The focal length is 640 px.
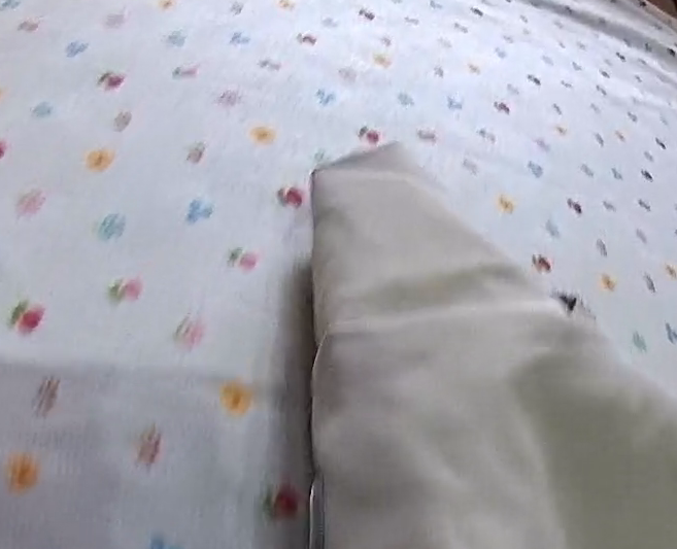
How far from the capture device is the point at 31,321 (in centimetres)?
12.7

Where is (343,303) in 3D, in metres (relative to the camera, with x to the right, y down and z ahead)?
(0.001, 0.006, 0.138)

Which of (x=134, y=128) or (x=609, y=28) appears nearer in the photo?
(x=134, y=128)

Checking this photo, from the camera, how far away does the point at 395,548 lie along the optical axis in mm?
97

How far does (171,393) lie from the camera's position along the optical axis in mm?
127

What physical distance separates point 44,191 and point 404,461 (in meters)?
0.110

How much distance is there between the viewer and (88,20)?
0.195 meters

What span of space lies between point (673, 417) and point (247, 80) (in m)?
0.160

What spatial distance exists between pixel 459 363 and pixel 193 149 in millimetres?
97

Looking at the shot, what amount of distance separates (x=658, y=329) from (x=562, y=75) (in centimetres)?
15.0

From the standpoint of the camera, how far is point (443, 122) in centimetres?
22.6

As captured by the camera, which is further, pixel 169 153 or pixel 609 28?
pixel 609 28

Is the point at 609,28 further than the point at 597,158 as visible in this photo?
Yes

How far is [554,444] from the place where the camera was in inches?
4.81

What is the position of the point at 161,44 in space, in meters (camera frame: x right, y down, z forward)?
(-0.060, -0.080, 0.199)

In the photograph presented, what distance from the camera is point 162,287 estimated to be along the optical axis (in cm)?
14.2

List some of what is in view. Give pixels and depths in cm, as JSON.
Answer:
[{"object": "beige cloth", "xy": [486, 476], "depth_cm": 11.0}, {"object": "flowered sheet", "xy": [23, 167], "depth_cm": 15.1}]

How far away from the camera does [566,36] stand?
1.092 feet
